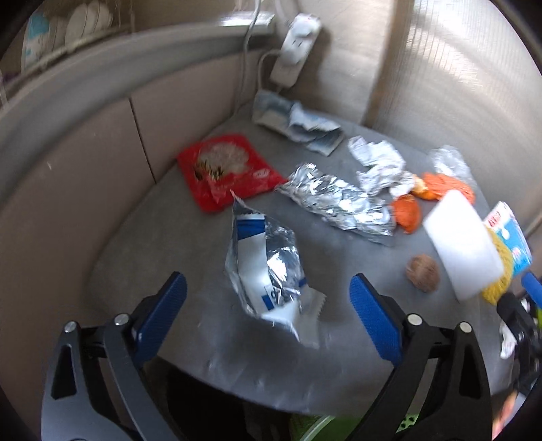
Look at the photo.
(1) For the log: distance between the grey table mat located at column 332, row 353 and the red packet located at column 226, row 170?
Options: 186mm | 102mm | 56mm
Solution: 186mm
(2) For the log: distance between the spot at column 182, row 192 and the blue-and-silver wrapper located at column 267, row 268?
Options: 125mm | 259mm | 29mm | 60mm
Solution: 125mm
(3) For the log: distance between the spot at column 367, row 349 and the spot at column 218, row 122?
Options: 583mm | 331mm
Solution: 331mm
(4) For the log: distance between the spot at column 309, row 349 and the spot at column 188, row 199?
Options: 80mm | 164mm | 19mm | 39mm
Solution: 164mm
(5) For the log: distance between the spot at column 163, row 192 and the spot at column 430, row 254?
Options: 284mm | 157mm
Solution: 284mm
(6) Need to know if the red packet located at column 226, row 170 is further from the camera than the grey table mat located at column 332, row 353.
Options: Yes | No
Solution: Yes
